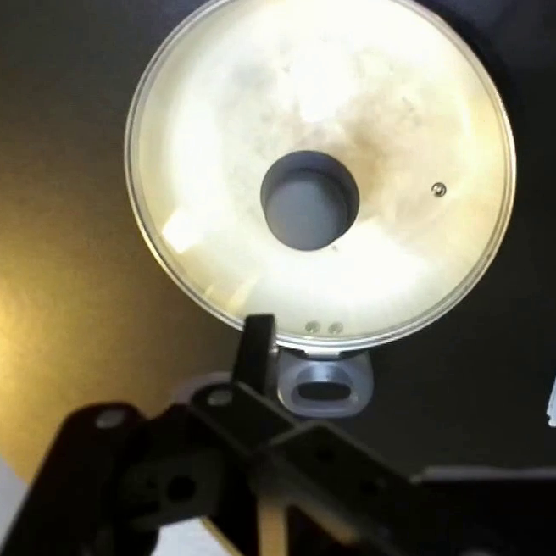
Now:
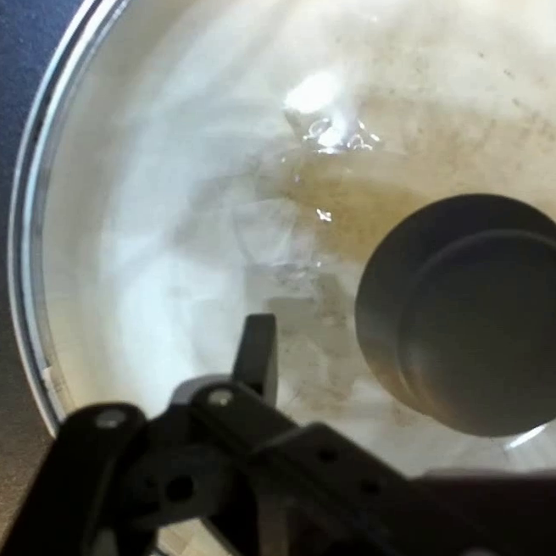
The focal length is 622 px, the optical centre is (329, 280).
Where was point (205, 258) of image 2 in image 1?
[221, 125]
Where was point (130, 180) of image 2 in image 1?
[193, 72]
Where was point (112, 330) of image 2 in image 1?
[165, 146]
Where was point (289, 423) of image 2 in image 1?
on the gripper
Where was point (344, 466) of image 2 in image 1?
on the gripper
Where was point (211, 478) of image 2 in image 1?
on the gripper
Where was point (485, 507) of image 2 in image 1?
on the gripper
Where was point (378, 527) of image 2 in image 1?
on the gripper
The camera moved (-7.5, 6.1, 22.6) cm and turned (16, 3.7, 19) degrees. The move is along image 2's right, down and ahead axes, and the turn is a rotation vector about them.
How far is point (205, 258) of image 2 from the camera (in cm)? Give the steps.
Same point in image 1: (221, 125)
Lens distortion: small
Corrected for the turn = (221, 125) rotated by (-16, -3.7, -19) degrees = (166, 347)
Disparity in y = 347 - 258 = 89 px
Pixels from centre = 347 - 280 = 67 px
Depth = (focal length × move down - pixels from centre × move ahead) / disparity = (622 × 6.1 - 67 × 22.6) / 89 = (3794.2 - 1514.2) / 89 = 2280 / 89 = 25.6 cm
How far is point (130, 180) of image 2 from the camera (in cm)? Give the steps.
Same point in image 1: (193, 72)
Lens distortion: small
Corrected for the turn = (193, 72) rotated by (-16, -3.7, -19) degrees = (126, 308)
Disparity in y = 308 - 180 = 128 px
Pixels from centre = 308 - 280 = 28 px
Depth = (focal length × move down - pixels from centre × move ahead) / disparity = (622 × 6.1 - 28 × 22.6) / 128 = (3794.2 - 632.8) / 128 = 3161.4 / 128 = 24.7 cm
